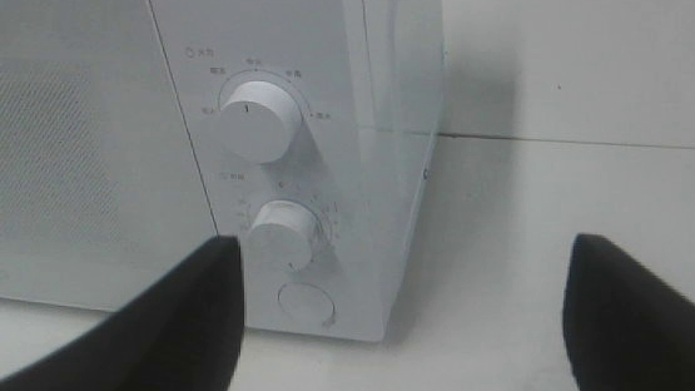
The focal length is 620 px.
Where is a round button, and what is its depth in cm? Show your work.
Pixel: (259, 122)
Opposite edges: (241, 155), (276, 86)
Apparent span = √((276 − 241)² + (155 − 86)²) = 77 px
True span ≈ 3.9 cm
Distance from the camera = focal length × true span / apparent span = 620 × 3.9 / 77 = 31.4 cm
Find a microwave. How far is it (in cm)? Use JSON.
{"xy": [221, 23], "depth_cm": 28.9}
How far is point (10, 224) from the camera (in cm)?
39.4
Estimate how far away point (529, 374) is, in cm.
38.7
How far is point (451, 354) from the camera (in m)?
0.402
